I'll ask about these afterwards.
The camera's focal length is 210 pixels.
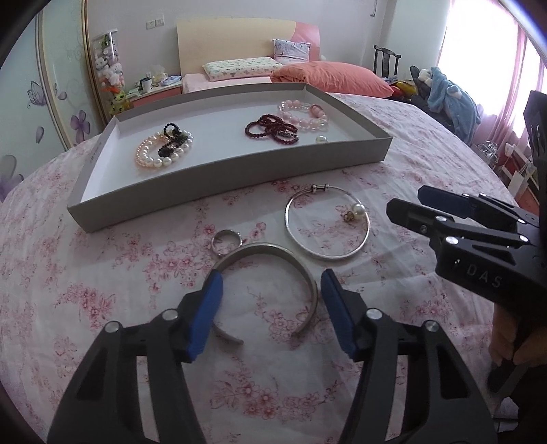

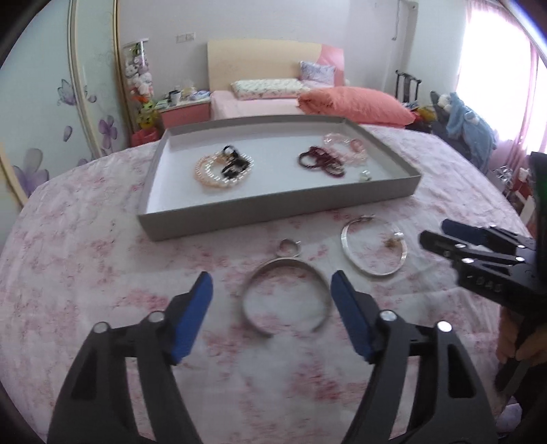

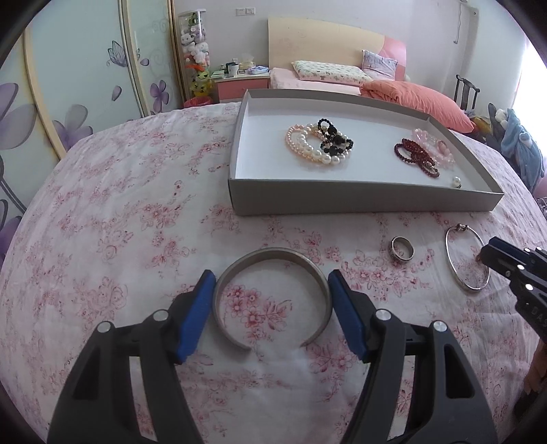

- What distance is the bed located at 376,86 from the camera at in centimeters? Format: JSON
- {"value_cm": 101.9}
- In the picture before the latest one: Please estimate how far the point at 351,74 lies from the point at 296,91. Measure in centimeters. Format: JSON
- {"value_cm": 115.3}
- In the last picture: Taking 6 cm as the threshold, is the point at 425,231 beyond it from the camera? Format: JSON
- {"value": true}
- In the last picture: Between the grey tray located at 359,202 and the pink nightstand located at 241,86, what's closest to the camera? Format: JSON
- {"value": "grey tray"}
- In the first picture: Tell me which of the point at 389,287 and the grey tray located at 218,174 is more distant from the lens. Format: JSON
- {"value": "grey tray located at 218,174"}
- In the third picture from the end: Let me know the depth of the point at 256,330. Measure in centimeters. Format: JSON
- {"value_cm": 10.8}
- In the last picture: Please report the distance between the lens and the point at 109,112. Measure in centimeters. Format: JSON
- {"value_cm": 74.9}
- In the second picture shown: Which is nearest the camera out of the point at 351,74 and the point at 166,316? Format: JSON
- {"value": "point at 166,316"}
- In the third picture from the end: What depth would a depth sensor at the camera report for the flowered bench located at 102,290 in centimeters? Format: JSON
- {"value_cm": 10.9}
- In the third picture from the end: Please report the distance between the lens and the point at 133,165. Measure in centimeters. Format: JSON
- {"value_cm": 19.3}
